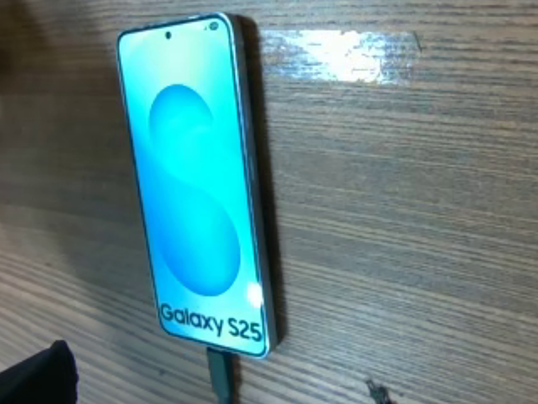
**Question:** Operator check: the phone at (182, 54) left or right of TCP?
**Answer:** left

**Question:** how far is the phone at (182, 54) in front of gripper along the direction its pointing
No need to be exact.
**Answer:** 6 in

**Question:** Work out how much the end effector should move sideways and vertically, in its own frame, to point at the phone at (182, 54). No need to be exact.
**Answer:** left: 3 in, then up: 1 in

